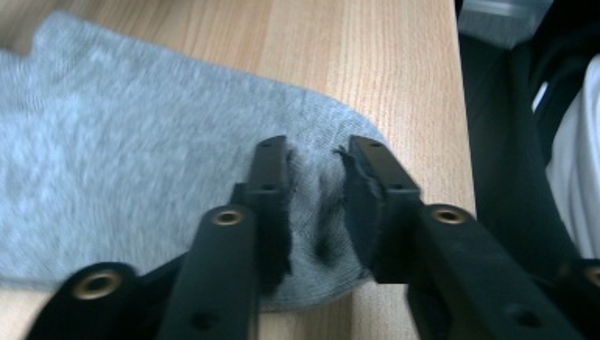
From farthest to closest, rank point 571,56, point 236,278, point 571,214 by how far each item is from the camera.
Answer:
point 571,56, point 571,214, point 236,278

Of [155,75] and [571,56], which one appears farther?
[571,56]

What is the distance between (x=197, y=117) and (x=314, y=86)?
48mm

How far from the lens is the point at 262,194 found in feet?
0.246

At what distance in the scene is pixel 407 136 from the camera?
0.415 ft

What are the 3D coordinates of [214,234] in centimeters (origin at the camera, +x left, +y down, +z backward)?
(1.7, 1.3, -6.6)

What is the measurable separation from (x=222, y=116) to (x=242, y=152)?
0.050ft

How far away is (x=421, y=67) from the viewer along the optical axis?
139mm

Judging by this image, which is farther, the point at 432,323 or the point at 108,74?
the point at 108,74

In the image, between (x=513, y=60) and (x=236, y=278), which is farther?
(x=513, y=60)

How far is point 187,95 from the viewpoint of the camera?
115 millimetres

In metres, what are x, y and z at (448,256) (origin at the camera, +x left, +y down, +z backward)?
(-0.026, 0.015, -0.060)

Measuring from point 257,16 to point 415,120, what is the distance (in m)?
0.080

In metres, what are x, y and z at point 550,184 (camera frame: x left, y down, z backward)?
(-0.121, 0.007, -0.164)

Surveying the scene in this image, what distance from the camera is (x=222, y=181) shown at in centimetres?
10.2

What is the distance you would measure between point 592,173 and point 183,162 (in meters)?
0.173

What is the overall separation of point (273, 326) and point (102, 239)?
54mm

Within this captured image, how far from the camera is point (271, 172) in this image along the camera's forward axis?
3.30 inches

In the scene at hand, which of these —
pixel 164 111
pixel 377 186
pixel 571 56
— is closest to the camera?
pixel 377 186

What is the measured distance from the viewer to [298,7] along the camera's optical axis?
149 millimetres

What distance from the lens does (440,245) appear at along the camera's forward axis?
63mm

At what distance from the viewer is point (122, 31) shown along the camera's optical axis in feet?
0.457
